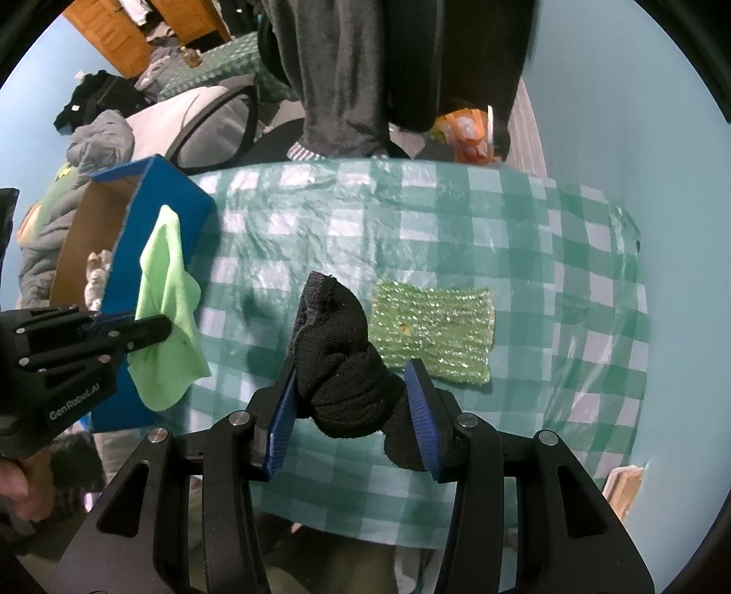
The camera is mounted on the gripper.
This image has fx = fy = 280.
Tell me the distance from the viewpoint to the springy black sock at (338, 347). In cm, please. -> ~10.2 centimeters
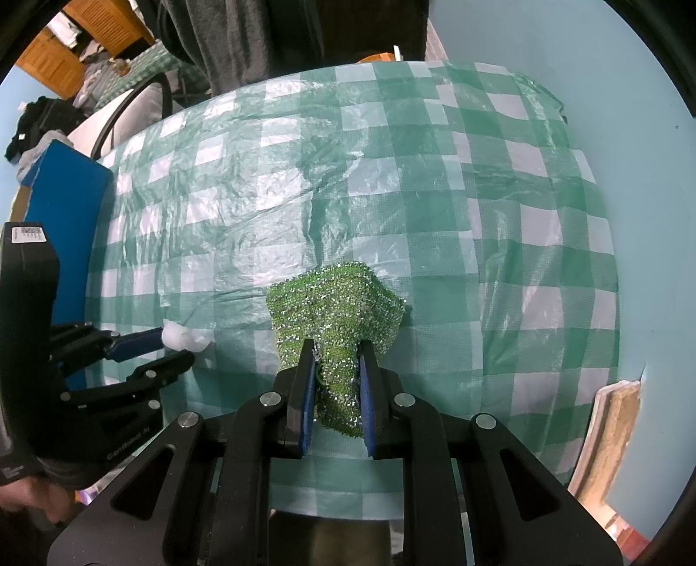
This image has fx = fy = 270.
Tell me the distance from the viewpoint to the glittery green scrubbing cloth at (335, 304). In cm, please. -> ~12.3 centimeters
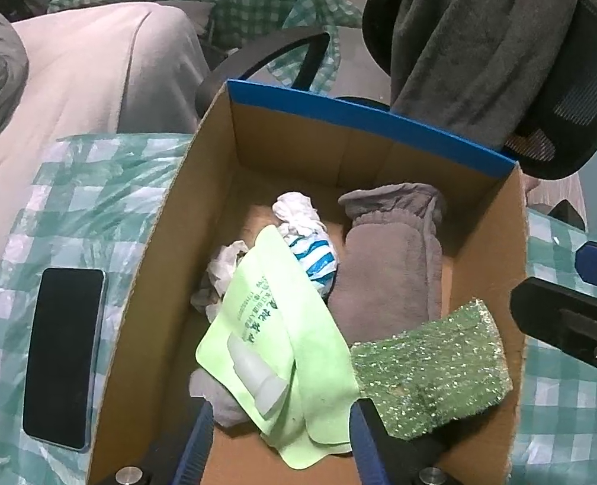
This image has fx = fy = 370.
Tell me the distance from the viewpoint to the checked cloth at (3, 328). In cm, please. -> ~25.7 centimeters
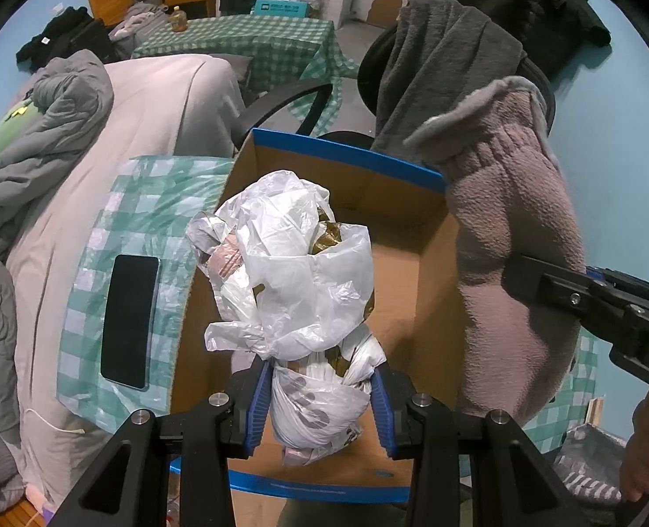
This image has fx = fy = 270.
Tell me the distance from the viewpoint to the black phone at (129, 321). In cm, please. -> ~25.1 centimeters
